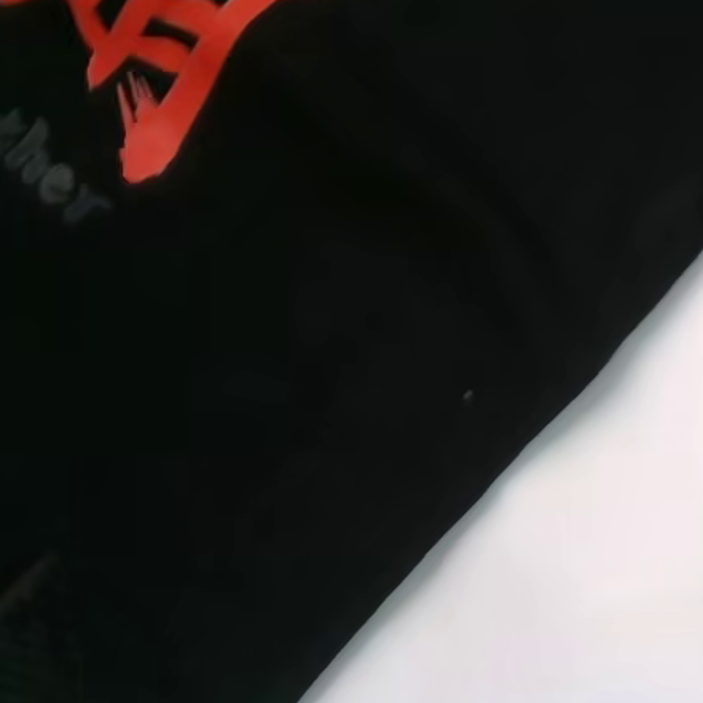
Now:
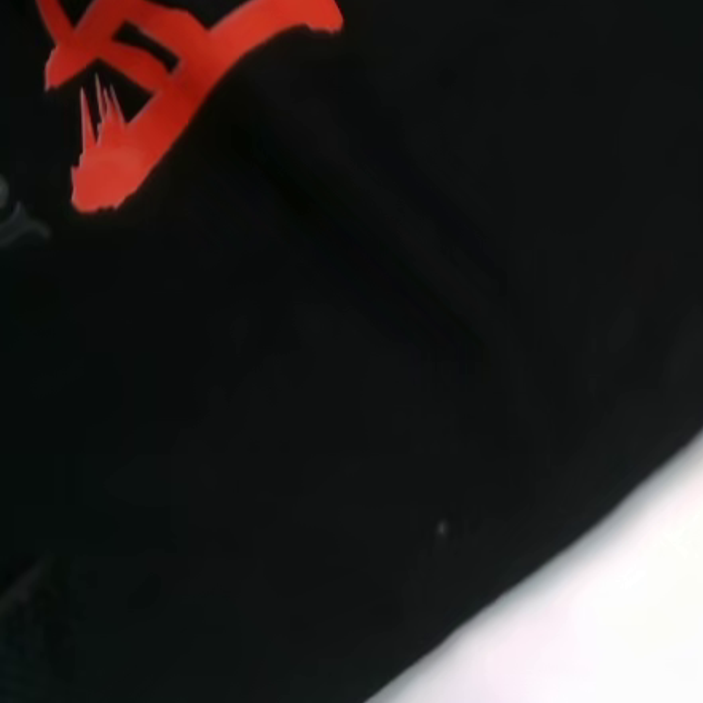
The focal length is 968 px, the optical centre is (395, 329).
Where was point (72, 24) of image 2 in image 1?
[107, 30]
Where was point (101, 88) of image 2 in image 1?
[134, 79]
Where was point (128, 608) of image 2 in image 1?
[218, 510]
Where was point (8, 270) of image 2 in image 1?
[82, 241]
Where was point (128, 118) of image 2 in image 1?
[159, 99]
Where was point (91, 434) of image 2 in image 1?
[167, 367]
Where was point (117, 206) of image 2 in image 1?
[159, 173]
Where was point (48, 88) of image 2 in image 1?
[91, 88]
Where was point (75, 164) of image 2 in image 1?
[122, 146]
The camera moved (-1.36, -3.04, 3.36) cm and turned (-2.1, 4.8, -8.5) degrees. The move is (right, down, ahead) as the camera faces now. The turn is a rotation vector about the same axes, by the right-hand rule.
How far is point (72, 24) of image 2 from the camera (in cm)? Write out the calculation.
Same point in image 1: (107, 30)
Lens distortion: small
Corrected for the turn = (107, 30) rotated by (2.1, -4.8, 8.5) degrees = (65, -65)
Shift in y = -65 − 24 = -89 px
Pixels from centre = -65 − 329 = -394 px
Depth = (focal length × move down − pixels from centre × move ahead) ÷ shift = (968 × (-3.04) − (-394) × 3.36) ÷ (-89) = (-2942.72 − (-1323.84)) ÷ (-89) = -1618.88 ÷ (-89) = 18.2 cm
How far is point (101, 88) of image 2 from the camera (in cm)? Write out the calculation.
Same point in image 1: (134, 79)
Lens distortion: small
Corrected for the turn = (134, 79) rotated by (2.1, -4.8, 8.5) degrees = (86, -9)
Shift in y = -9 − 88 = -97 px
Pixels from centre = -9 − 329 = -338 px
Depth = (focal length × move down − pixels from centre × move ahead) ÷ shift = (968 × (-3.04) − (-338) × 3.36) ÷ (-97) = (-2942.72 − (-1135.68)) ÷ (-97) = -1807.04 ÷ (-97) = 18.6 cm
